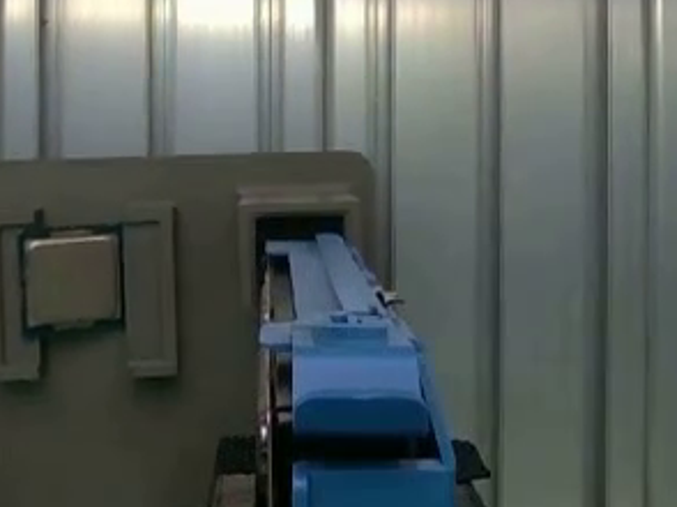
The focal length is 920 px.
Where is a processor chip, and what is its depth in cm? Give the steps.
Position in the image: (77, 284)
Edges: (72, 229), (72, 328)
Size in the image = 328 − 229 = 99 px
Real size ≈ 3.4 cm
Depth = focal length × real size / size in the image = 920 × 3.4 / 99 = 31.6 cm
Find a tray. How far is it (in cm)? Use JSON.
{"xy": [176, 487], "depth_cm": 32.5}
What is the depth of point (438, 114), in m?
0.336
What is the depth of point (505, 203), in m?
0.336
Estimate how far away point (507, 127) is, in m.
0.337
